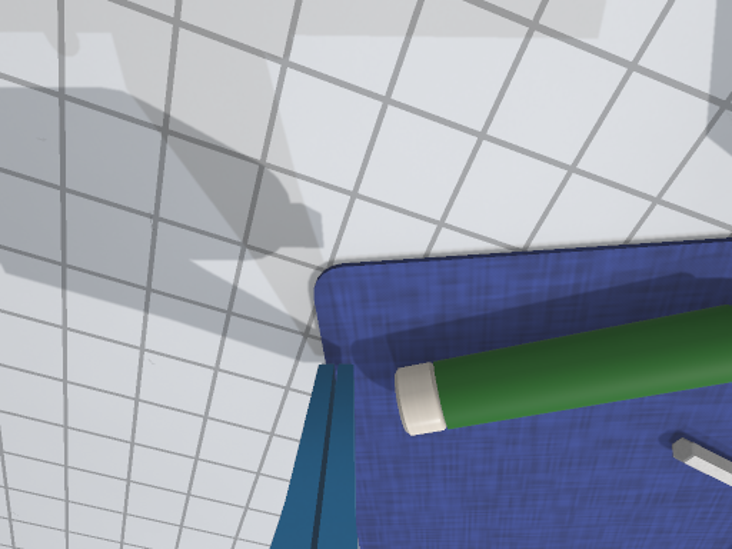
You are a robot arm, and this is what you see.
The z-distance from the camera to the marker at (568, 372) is 100 mm.
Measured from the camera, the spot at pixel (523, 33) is 81 mm away.
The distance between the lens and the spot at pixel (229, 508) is 159 mm.
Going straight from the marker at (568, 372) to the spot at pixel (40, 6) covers 129 mm.
